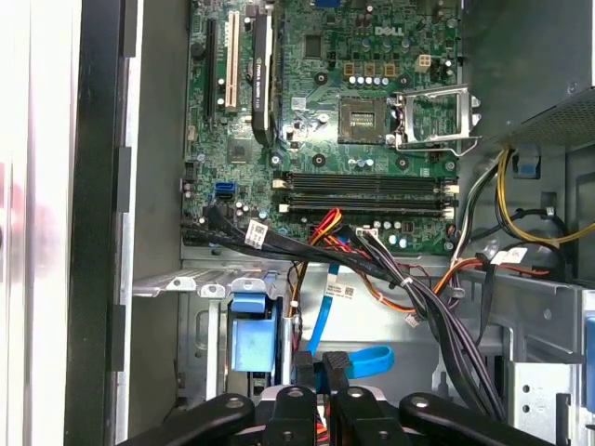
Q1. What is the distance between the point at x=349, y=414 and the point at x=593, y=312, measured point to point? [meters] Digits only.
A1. 0.160

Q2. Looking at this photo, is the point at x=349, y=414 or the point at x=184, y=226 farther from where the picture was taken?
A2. point at x=184, y=226

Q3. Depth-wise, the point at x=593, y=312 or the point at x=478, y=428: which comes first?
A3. point at x=478, y=428

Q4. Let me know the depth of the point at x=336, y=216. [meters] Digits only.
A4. 0.267

